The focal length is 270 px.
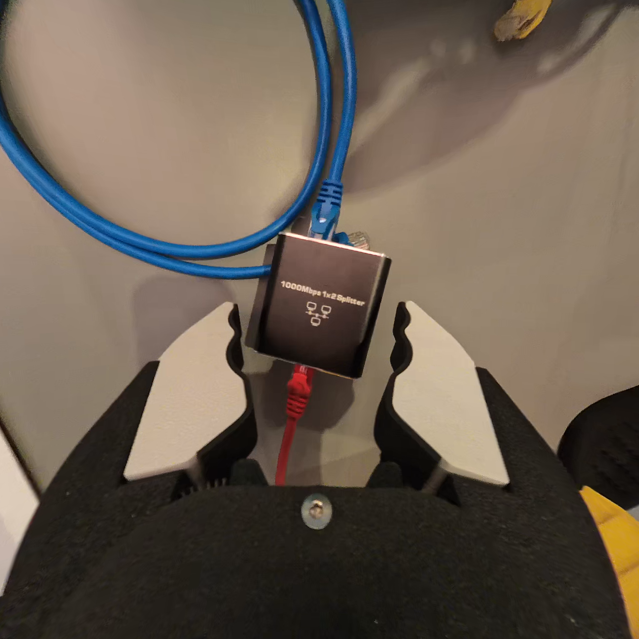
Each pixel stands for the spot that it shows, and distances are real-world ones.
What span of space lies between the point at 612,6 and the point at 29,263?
0.351 m

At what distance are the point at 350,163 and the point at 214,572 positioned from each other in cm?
16.7

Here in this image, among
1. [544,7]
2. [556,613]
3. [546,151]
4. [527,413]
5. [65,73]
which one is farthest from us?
[527,413]

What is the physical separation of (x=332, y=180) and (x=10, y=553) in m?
0.257

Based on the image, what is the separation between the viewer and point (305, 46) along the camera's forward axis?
131 millimetres

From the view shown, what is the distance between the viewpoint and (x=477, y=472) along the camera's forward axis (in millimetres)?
60

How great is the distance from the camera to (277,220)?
0.140 metres

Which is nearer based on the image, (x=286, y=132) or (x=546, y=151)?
(x=286, y=132)

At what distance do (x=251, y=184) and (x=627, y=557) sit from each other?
0.322 m

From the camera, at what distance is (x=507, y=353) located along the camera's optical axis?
0.679 feet

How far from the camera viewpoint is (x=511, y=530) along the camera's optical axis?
50 millimetres

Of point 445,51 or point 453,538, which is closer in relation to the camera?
point 453,538

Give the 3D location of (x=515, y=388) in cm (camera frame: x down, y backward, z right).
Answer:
(5.5, -21.8, 15.7)

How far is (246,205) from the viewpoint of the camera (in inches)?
5.53

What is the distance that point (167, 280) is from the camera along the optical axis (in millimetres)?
139

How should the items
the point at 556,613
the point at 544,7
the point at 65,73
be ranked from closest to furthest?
the point at 556,613 < the point at 65,73 < the point at 544,7

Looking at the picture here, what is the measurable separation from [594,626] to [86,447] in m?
0.099

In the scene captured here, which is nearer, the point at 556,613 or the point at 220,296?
the point at 556,613

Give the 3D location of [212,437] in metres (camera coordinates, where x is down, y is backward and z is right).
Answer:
(0.028, -0.065, -0.026)

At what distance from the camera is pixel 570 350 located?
0.222 meters

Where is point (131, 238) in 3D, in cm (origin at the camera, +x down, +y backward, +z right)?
(-3.7, -12.2, -8.5)

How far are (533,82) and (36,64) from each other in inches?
9.89

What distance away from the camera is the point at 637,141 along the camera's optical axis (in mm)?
190
